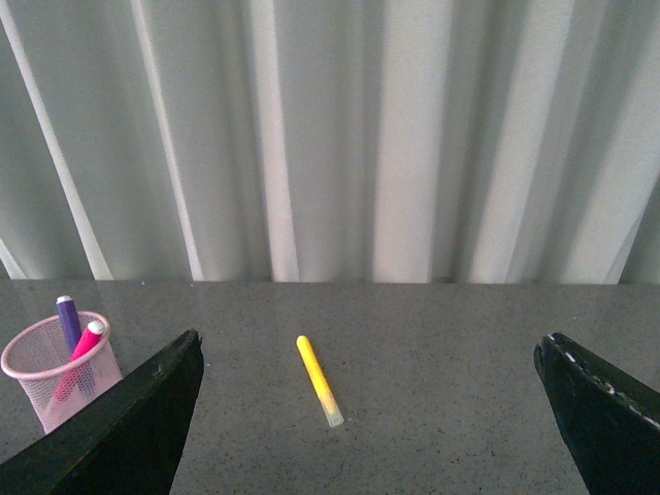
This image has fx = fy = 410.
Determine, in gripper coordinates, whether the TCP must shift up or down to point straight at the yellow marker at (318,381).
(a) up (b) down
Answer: b
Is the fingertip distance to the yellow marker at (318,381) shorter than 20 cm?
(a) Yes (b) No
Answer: b
